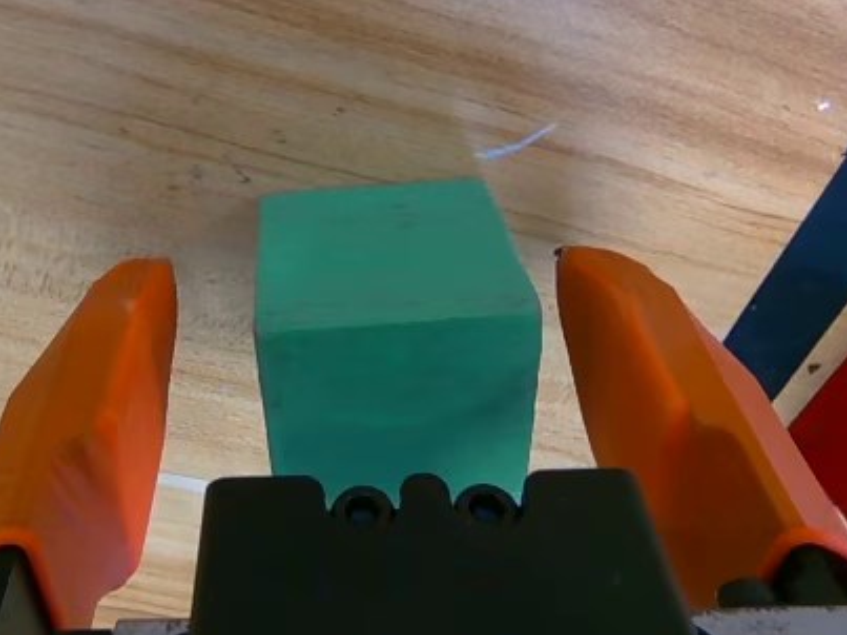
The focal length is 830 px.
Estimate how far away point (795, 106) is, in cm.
14.2
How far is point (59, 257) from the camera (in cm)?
15.4
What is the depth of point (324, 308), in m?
0.117
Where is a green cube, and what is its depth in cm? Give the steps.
Position in the image: (396, 305)
Edges: (258, 348), (541, 333)
Size in pixels = sqrt((541 - 258)^2 + (348 - 333)^2) = 283 px
True size: about 3.9 cm
Distance from the camera = focal length * true size / size in pixels = 830 * 3.9 / 283 = 11.4 cm
